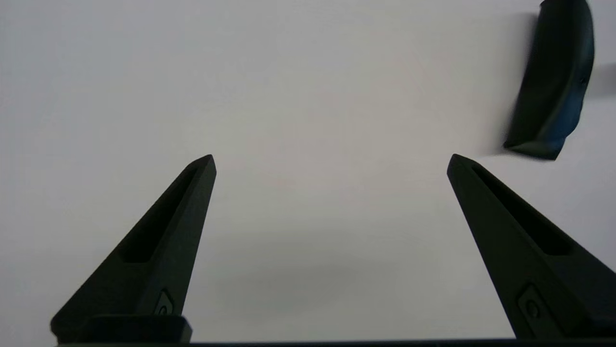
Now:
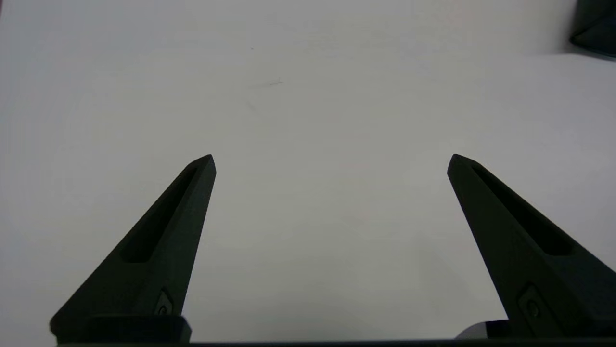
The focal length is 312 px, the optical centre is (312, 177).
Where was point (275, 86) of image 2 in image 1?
[225, 200]
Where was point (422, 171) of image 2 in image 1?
[361, 277]
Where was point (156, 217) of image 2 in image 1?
on the gripper
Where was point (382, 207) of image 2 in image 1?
[323, 312]
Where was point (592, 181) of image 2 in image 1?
hidden
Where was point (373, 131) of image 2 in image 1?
[317, 241]
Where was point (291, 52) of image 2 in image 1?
[239, 163]
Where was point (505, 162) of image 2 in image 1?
[436, 264]
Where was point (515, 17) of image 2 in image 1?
[458, 115]
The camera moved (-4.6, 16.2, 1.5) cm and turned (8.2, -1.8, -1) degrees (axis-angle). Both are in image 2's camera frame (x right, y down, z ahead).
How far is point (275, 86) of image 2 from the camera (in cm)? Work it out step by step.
Same point in image 1: (225, 200)
Lens distortion: small
With the camera's turn undone = (225, 200) rotated by (-8.2, 1.8, 1) degrees = (233, 244)
Disparity in y = 244 - 86 = 158 px
Pixels from centre = 244 - 177 = 67 px
Depth = (focal length × move down - pixels from centre × move ahead) / disparity = (312 × 16.2 - 67 × 1.5) / 158 = (5054.4 - 100.5) / 158 = 4953.9 / 158 = 31.4 cm
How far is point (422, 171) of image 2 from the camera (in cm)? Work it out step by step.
Same point in image 1: (361, 277)
Lens distortion: small
With the camera's turn undone = (361, 277) rotated by (-8.2, 1.8, 1) degrees = (372, 331)
Disparity in y = 331 - 171 = 160 px
Pixels from centre = 331 - 177 = 154 px
Depth = (focal length × move down - pixels from centre × move ahead) / disparity = (312 × 16.2 - 154 × 1.5) / 160 = (5054.4 - 231) / 160 = 4823.4 / 160 = 30.1 cm
